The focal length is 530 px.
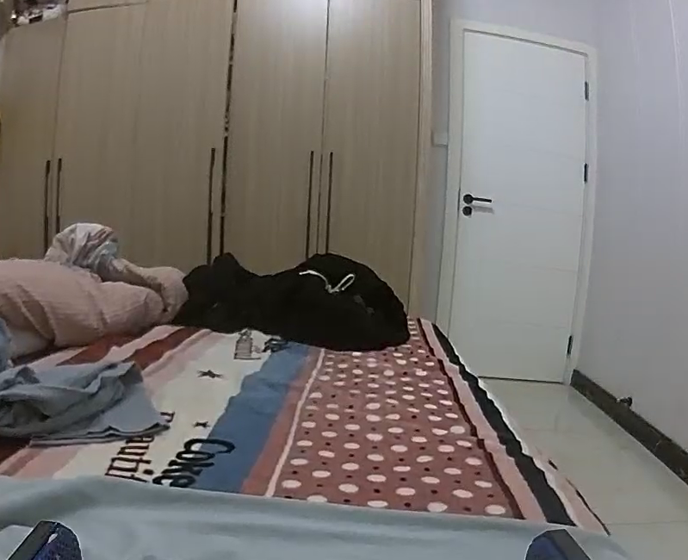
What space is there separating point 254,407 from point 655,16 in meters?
2.528

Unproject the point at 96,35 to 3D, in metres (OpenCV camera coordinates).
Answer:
(-1.132, -1.227, 2.161)

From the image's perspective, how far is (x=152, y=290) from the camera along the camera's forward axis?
130.5 centimetres

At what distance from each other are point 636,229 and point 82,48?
276.6cm

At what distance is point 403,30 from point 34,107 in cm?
175.3

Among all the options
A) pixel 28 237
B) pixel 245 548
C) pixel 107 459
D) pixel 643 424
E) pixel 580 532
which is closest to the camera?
pixel 245 548

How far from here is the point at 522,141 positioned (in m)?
2.772

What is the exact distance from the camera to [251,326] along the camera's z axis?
1283 mm

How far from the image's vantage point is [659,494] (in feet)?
5.063

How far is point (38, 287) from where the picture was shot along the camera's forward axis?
3.285 feet

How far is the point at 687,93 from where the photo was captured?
1817mm

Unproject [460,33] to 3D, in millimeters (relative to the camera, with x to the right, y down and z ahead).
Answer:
(660, -1403, 2712)

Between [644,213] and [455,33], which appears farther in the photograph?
[455,33]

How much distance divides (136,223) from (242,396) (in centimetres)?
170.2

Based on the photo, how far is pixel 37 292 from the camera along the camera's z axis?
3.261ft

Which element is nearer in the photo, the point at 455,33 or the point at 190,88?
the point at 190,88

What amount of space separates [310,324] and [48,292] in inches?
23.08

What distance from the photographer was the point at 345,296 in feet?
3.921

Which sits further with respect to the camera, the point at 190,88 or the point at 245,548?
the point at 190,88

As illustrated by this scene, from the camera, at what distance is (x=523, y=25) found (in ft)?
8.875

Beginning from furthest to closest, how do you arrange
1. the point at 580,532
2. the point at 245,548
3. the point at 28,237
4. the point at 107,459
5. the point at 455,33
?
1. the point at 455,33
2. the point at 28,237
3. the point at 107,459
4. the point at 580,532
5. the point at 245,548

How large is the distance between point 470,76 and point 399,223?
1117 millimetres

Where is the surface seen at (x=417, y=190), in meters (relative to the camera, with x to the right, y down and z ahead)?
(0.314, -0.387, 2.253)
